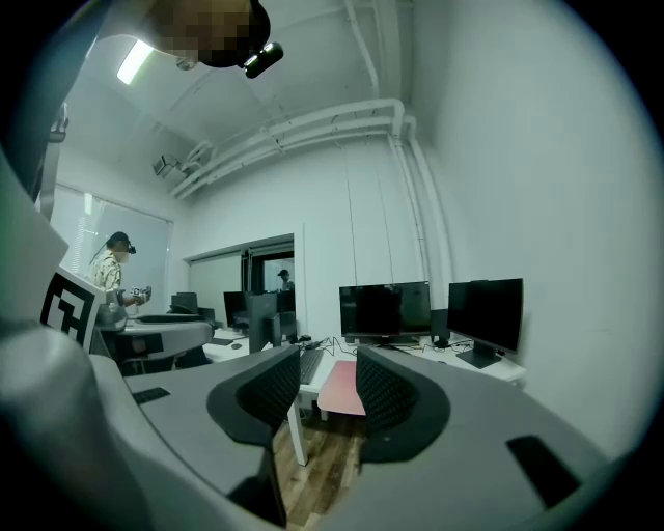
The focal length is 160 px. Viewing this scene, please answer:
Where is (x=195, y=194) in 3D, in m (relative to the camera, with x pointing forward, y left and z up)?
(2.235, 2.530, 1.387)

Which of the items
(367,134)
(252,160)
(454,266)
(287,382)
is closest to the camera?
(287,382)

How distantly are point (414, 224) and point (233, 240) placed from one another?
1991mm

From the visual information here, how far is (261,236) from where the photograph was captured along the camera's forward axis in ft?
5.377

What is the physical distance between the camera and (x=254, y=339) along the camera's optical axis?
0.710 m

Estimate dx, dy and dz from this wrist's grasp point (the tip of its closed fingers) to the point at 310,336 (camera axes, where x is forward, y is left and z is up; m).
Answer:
(1.156, 0.160, -0.530)

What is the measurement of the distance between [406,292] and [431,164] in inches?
53.36

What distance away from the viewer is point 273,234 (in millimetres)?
1600

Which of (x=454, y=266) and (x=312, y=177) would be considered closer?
(x=454, y=266)

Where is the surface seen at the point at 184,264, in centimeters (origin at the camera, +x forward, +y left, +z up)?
(212.7, 253.2, 5.6)

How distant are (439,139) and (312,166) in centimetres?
138.7

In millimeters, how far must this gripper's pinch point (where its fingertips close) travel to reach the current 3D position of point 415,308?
1065

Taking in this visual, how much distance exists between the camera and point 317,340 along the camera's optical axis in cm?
135.7

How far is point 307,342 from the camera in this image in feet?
3.973

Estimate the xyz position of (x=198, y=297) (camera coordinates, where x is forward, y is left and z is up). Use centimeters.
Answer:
(208.2, 214.0, -47.2)

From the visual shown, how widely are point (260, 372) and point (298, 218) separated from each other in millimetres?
1609

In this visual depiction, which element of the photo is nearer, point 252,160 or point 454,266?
point 454,266

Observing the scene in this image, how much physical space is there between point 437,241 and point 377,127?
4.505 feet

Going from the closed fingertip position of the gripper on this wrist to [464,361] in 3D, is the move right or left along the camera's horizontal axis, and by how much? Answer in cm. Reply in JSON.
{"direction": "right", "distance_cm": 74.5}

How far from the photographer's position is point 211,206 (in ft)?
6.563

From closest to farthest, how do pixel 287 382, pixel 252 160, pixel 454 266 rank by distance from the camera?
pixel 287 382 → pixel 454 266 → pixel 252 160

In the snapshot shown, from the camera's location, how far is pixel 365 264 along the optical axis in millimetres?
1324

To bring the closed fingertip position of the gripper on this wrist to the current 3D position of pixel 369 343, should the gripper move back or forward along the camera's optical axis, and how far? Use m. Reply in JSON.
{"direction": "forward", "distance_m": 1.015}

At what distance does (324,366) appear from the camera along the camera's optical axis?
0.855 m

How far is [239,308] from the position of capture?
1.374 meters

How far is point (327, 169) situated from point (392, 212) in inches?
33.26
